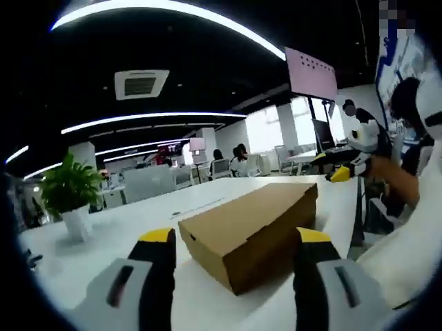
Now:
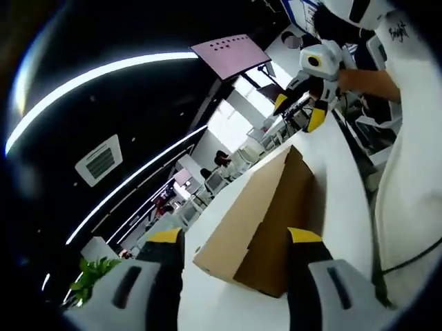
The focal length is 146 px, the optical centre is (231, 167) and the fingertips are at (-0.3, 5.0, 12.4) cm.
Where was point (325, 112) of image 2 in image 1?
[351, 174]
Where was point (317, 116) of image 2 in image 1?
[342, 173]
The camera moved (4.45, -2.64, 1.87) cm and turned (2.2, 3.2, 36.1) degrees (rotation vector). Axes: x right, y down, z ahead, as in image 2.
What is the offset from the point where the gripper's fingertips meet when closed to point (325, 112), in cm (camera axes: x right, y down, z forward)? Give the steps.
Match in image 1: (351, 174)
Lens distortion: too large to triangulate
Estimated depth ≈ 20.2 cm
Right of the camera ≈ 16.4 cm
Down from the camera ≈ -9.5 cm
From the fingertips = (right, down, depth) - fingertips = (16.4, -9.5, 20.2) - (-0.3, 5.0, 12.4) = (16.7, -14.5, 7.8) cm
If I closed now, would that point be between the fingertips? no
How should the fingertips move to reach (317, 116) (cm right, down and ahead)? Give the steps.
Match in image 1: (342, 173)
Lens distortion: too large to triangulate
Estimated depth ≈ 20.6 cm
Right of the camera ≈ 14.6 cm
Down from the camera ≈ -8.6 cm
From the fingertips = (right, down, depth) - fingertips = (14.6, -8.6, 20.6) - (-0.3, 5.0, 12.4) = (14.9, -13.6, 8.2) cm
If I closed now, would that point be between the fingertips? no
